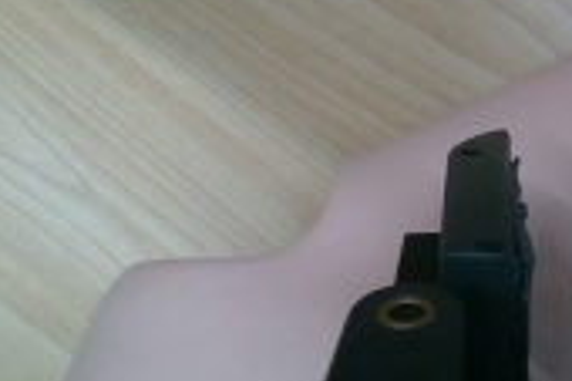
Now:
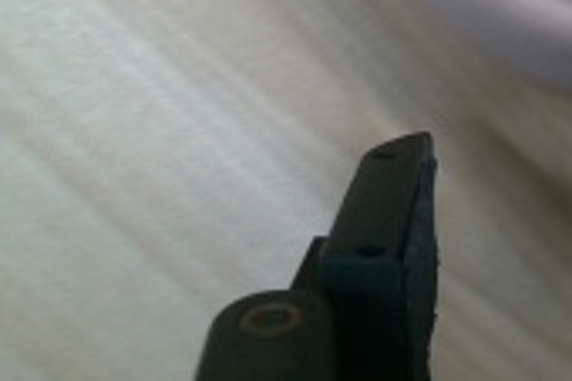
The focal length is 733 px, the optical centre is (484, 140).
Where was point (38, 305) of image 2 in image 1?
out of view
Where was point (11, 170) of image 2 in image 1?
out of view
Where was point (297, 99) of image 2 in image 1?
out of view
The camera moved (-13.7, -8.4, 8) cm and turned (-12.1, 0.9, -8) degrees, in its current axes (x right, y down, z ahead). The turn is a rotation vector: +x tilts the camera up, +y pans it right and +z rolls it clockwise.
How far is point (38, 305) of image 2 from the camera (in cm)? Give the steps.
Match in image 1: out of view, so can't triangulate
Depth ≈ 11.9 cm
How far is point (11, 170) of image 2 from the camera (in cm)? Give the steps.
Match in image 1: out of view, so can't triangulate
Depth ≈ 11.7 cm
